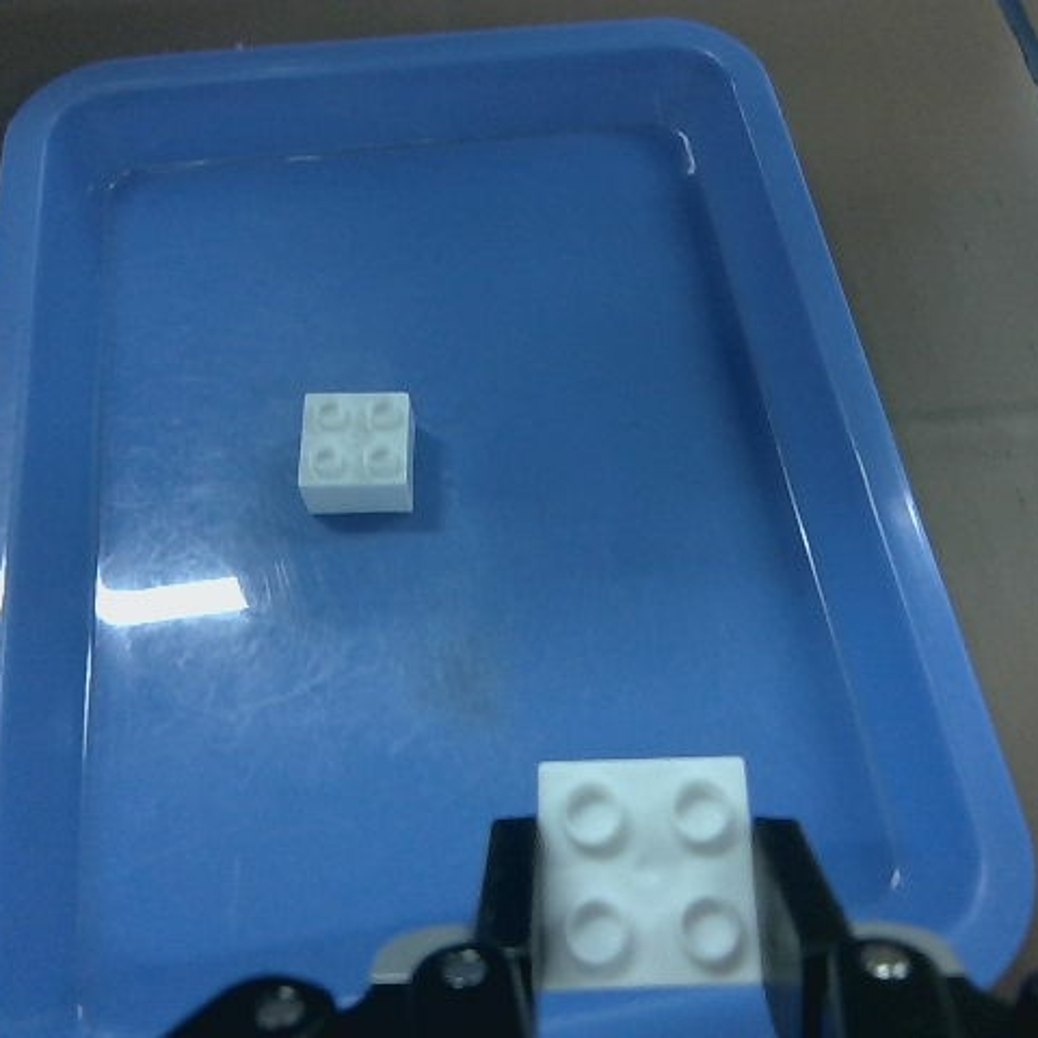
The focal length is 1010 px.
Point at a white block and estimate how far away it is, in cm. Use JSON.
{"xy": [645, 866], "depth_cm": 14.7}
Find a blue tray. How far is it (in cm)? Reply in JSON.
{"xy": [247, 723], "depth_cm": 28.3}
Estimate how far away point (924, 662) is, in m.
0.268
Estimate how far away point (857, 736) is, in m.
0.287
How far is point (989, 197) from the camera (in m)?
0.382
